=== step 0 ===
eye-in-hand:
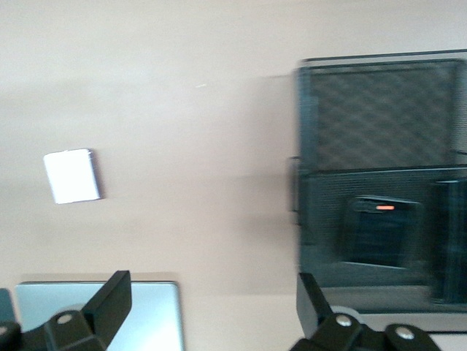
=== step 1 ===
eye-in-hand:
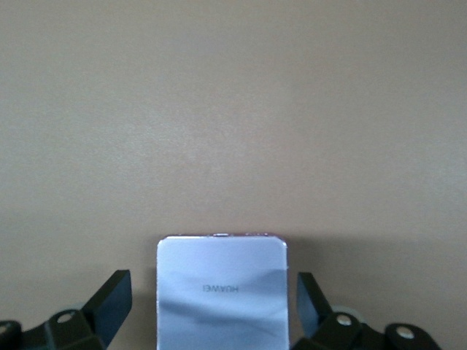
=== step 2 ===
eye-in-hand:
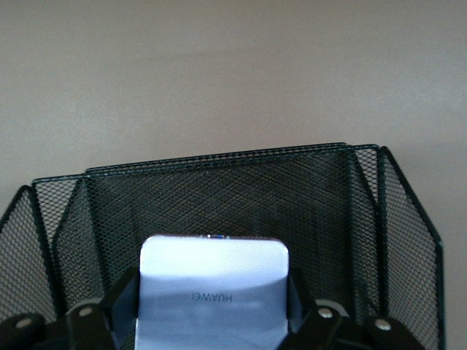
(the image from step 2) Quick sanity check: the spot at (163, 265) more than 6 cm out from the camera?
yes
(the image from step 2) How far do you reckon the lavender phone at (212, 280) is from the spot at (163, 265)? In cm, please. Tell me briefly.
That's roughly 2.5 cm.
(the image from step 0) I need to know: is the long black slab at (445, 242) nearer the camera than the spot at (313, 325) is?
no
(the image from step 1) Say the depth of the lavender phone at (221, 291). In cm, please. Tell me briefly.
Depth: 15.1 cm.
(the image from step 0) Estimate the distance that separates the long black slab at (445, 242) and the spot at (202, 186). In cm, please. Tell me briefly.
roughly 33.8 cm
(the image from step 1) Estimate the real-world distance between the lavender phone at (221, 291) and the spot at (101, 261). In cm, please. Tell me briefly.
Looks like 8.3 cm.
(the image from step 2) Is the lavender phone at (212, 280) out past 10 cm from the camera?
yes
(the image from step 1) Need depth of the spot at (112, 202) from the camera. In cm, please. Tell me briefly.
Its depth is about 18.1 cm.
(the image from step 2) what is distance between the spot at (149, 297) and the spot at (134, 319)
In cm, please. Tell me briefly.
Roughly 1.9 cm.
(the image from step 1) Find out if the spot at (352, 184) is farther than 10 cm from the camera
yes
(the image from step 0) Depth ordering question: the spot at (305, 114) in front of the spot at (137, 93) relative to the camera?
yes
